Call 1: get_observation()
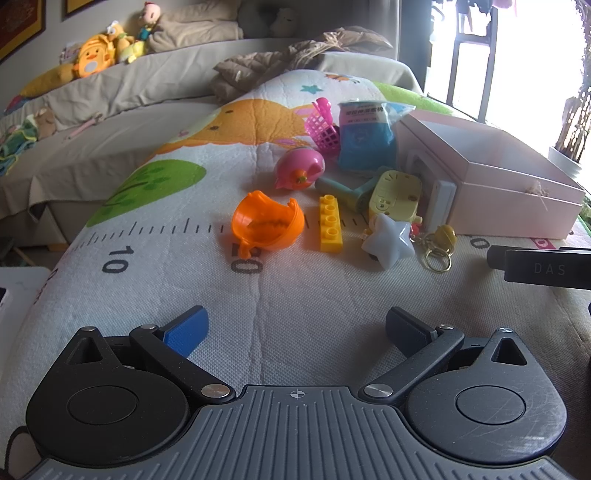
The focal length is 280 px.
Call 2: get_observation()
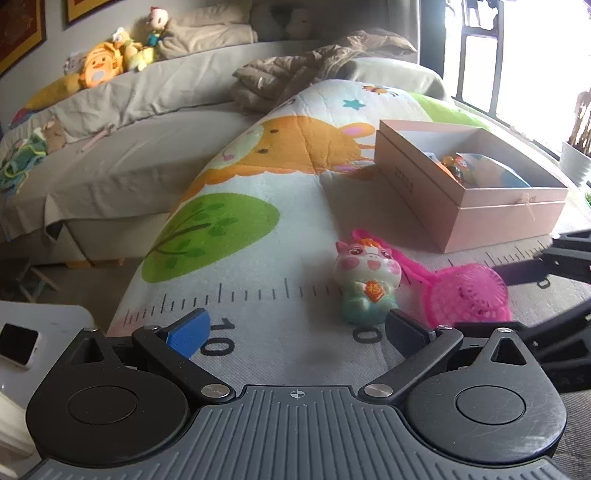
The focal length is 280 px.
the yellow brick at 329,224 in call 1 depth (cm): 20.6
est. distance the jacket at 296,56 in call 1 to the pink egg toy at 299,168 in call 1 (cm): 63.2
